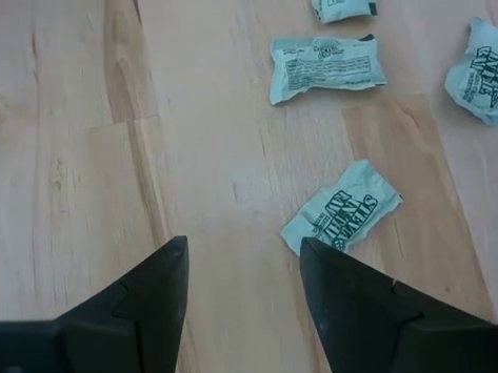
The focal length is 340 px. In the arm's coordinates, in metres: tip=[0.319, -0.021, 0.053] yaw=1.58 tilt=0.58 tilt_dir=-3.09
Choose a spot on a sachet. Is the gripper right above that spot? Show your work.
Sachet: at (342, 206)
Spot straight below the gripper: (240, 258)
Offset right in the image ~ 0.046 m
Offset up in the image ~ 0.023 m
Image right, in the arm's axes = (cos(yaw), sin(yaw)) = (cos(1.58), sin(1.58)) = (-0.009, 1.000)
Image up, in the arm's axes = (-sin(yaw), cos(yaw)) = (-1.000, -0.009)
Move = offset right * image right + offset up * image up = 0.046 * (-0.009, 1.000) + 0.023 * (-1.000, -0.009) = (-0.023, 0.046) m
New position = tip + move = (0.319, -0.021) + (-0.023, 0.046) = (0.296, 0.025) m
Length of the move = sqrt((-0.023)**2 + 0.046**2) = 0.051 m
Lined up (within 0.02 m)? 0.051 >= 0.02, so no
